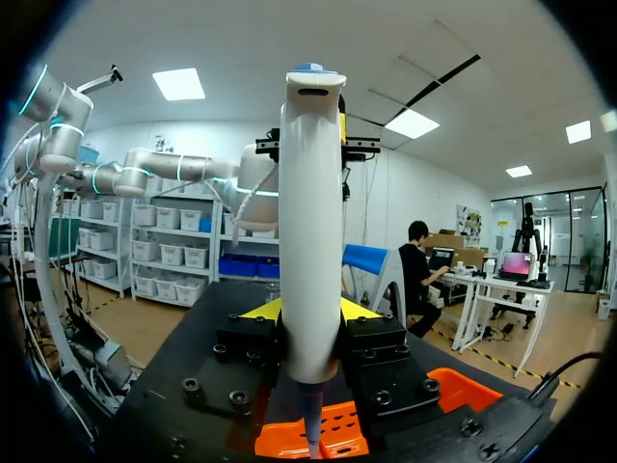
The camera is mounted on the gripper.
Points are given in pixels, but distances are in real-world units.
Operator: What is the direct line distance between the point at (436, 312) and the point at (403, 98)?
Robot: 2.37 m
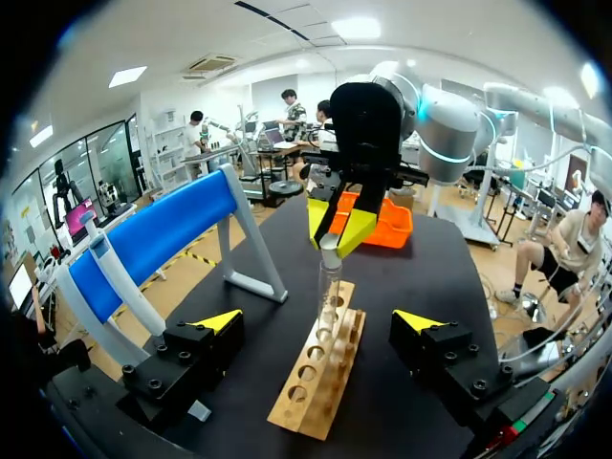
Operator: What is the direct line distance between the point at (226, 85) and the point at (339, 279)?
Robot: 6.39 m
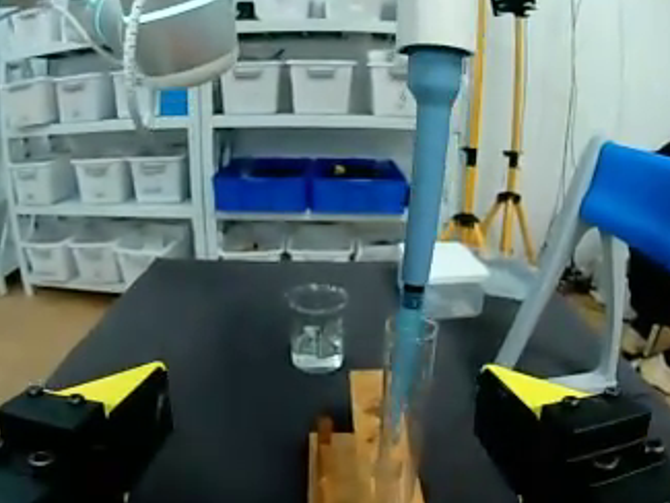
Operator: What is the direct line distance between the point at (390, 81) and the point at (650, 23)?
Robot: 2.10 m
